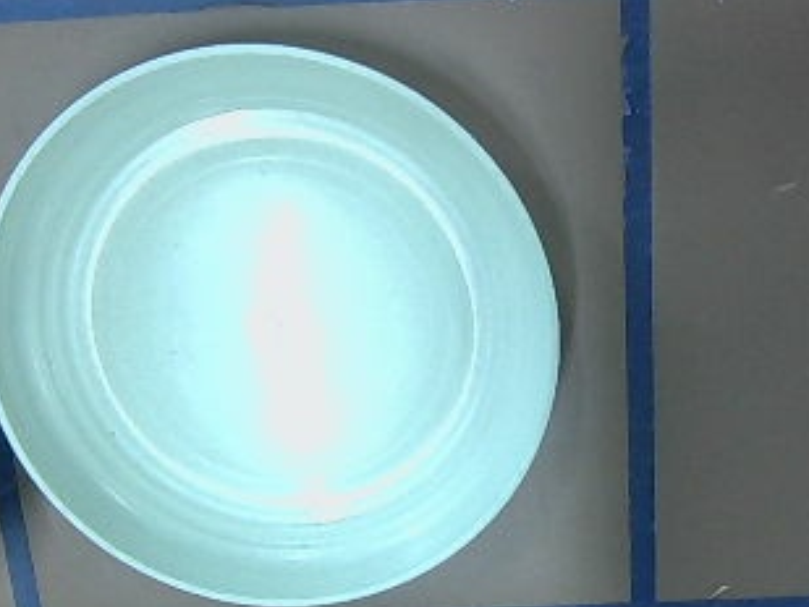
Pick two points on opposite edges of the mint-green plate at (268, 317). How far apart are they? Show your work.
Real size ≈ 19.5 cm
Edge pixels: (267, 45), (267, 605)
Size in the image = 605 - 45 = 560 px
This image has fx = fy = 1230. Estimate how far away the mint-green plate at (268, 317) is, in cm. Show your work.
Depth = focal length · real size / size in the image = 1230 · 19.5 / 560 = 42.8 cm
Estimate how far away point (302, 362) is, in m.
0.433
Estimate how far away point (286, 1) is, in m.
0.402
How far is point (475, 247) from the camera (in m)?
0.414
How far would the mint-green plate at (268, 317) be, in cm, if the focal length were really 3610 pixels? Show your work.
Depth = focal length · real size / size in the image = 3610 · 19.5 / 560 = 125.7 cm
